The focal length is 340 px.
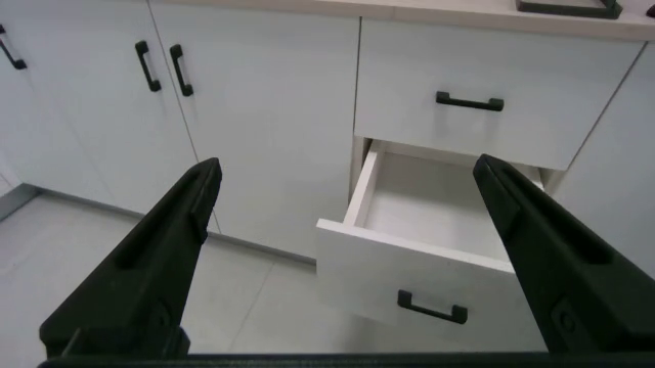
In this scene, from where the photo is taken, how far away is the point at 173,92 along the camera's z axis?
700 millimetres

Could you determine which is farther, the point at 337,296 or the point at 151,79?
the point at 151,79

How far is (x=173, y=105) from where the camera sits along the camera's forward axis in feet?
2.37

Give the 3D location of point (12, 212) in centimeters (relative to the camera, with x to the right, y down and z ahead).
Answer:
(-113.1, 6.7, 118.4)

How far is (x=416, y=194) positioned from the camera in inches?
30.17

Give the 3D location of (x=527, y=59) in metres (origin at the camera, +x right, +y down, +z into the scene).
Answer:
(0.287, -0.192, 0.476)

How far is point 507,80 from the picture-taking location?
1.647 feet

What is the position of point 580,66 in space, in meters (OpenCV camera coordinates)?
(0.354, -0.177, 0.464)

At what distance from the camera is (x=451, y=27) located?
47.4cm

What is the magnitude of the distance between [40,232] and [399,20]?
1.32m

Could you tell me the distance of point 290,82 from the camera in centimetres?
60.5

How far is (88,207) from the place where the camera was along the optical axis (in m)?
1.19

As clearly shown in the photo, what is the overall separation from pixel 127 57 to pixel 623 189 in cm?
95.8

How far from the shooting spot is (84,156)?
939mm

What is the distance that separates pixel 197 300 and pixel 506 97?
908 millimetres

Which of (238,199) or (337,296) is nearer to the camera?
(337,296)

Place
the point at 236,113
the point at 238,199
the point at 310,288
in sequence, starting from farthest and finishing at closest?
the point at 310,288 > the point at 238,199 > the point at 236,113

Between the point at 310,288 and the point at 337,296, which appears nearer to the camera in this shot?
the point at 337,296

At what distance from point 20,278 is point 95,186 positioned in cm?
35.7

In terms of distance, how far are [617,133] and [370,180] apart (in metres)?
0.39

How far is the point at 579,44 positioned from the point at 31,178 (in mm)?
1492

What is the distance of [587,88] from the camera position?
47.9 centimetres

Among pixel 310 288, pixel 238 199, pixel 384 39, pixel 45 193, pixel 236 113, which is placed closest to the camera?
pixel 384 39
